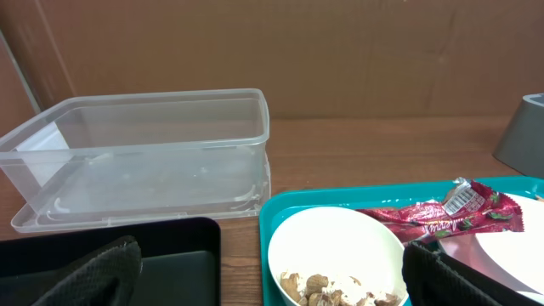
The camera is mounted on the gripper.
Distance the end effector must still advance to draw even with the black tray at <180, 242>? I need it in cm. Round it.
Looks like 15 centimeters.
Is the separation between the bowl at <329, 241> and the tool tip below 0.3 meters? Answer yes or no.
Yes.
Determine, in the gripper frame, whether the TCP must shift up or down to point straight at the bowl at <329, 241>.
For pointing at the bowl at <329, 241>, the required vertical shift in the gripper's own frame is down.
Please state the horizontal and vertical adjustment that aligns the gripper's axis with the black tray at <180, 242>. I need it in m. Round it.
The alignment correction needed for the black tray at <180, 242> in gripper coordinates is 0.10 meters left and 0.14 meters down.
